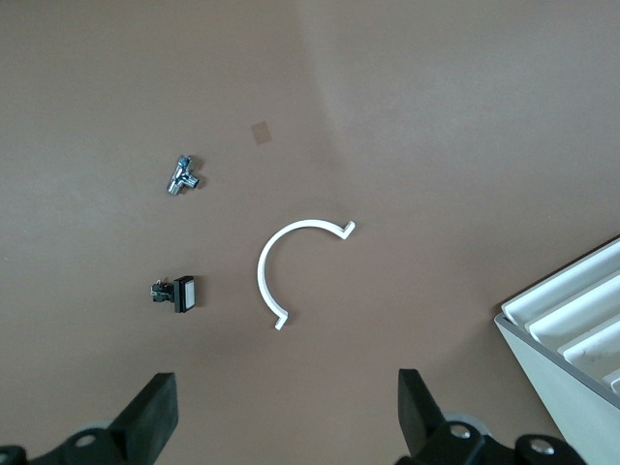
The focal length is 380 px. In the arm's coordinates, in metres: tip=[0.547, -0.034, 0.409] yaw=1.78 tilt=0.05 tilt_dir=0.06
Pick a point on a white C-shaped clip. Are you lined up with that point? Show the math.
White C-shaped clip: pixel (343, 232)
Where the gripper would land: (308, 240)
Gap right in the image: about 0.052 m
Gap up in the image: about 0.013 m
Image right, in the arm's axes = (cos(yaw), sin(yaw)) = (cos(1.78), sin(1.78)) = (-0.208, 0.978)
Image up, in the arm's axes = (-sin(yaw), cos(yaw)) = (-0.978, -0.208)
Move = gap right * image right + gap up * image up = 0.052 * (-0.208, 0.978) + 0.013 * (-0.978, -0.208) = (-0.024, 0.048) m
Goal = tip + move = (0.547, -0.034) + (-0.024, 0.048) = (0.523, 0.014) m
Length of the move = sqrt((-0.024)^2 + 0.048^2) = 0.054 m
Lined up (within 0.02 m)? 0.054 >= 0.02, so no
